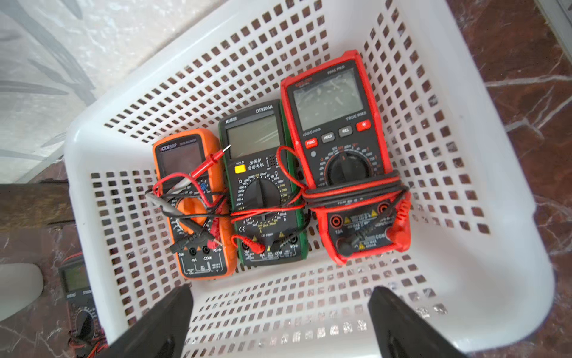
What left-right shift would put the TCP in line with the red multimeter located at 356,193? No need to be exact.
Right: 0.06 m.
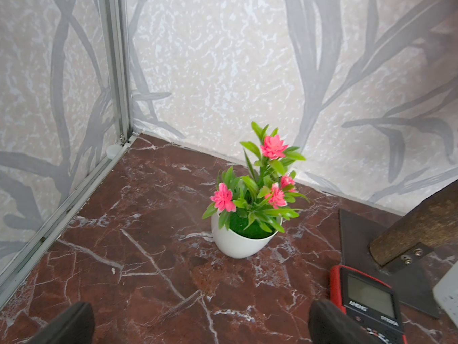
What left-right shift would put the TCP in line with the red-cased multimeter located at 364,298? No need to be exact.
Right: 0.23 m.
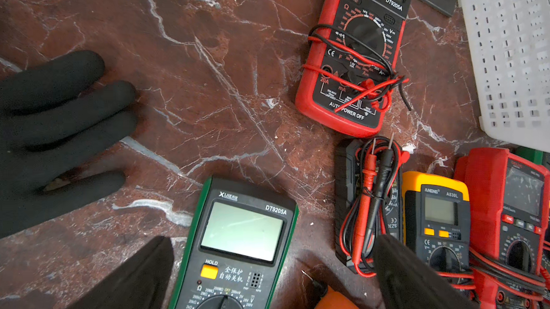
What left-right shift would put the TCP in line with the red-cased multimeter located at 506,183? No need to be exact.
Right: 0.25 m.
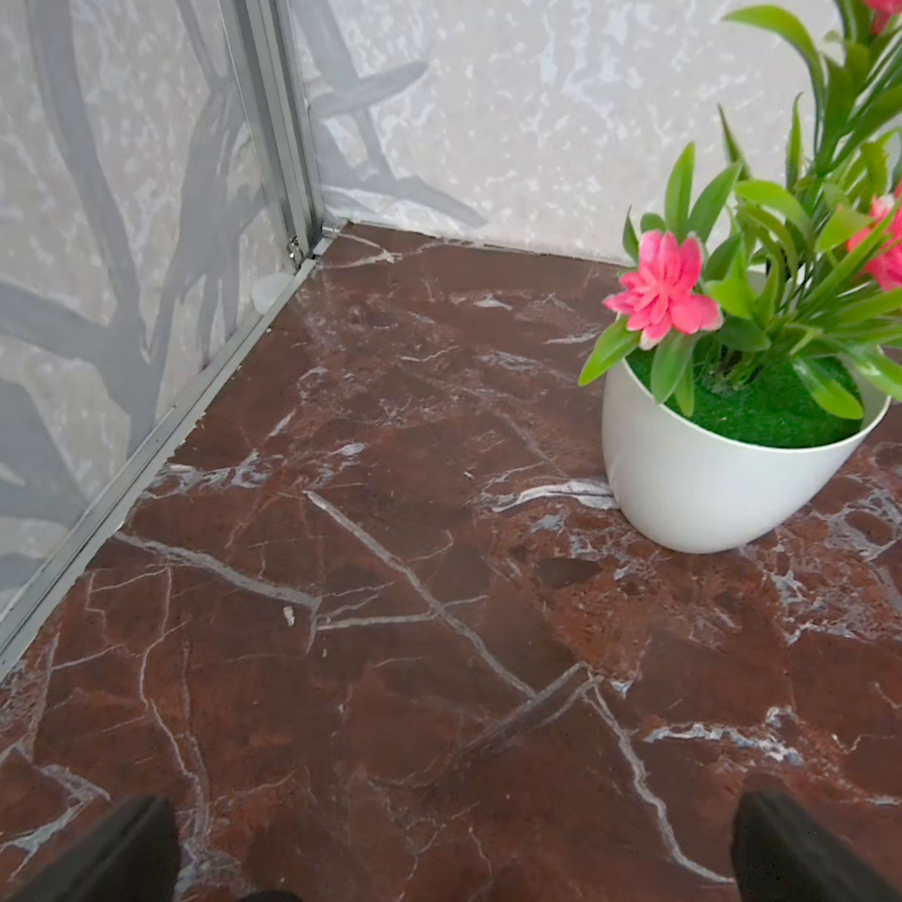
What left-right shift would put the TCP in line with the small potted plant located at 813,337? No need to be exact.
Right: 0.11 m.
